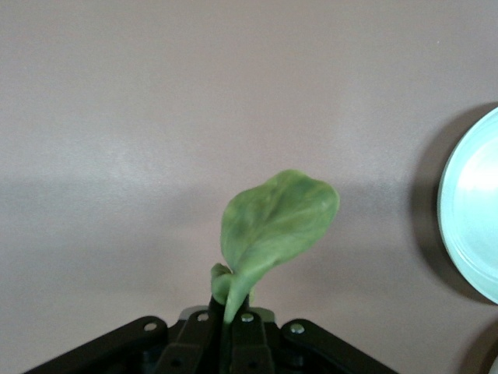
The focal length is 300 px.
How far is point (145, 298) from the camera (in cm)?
28.5
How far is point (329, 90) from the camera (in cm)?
28.3
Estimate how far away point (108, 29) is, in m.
0.279
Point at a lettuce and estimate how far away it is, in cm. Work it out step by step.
Pixel: (272, 225)
Edges: (211, 281), (316, 180)
Span in pixels = sqrt((316 - 211)^2 + (281 - 180)^2) = 146 px
Actual span ≈ 7.5 cm
Depth = focal length * actual span / span in pixels = 300 * 7.5 / 146 = 15.4 cm
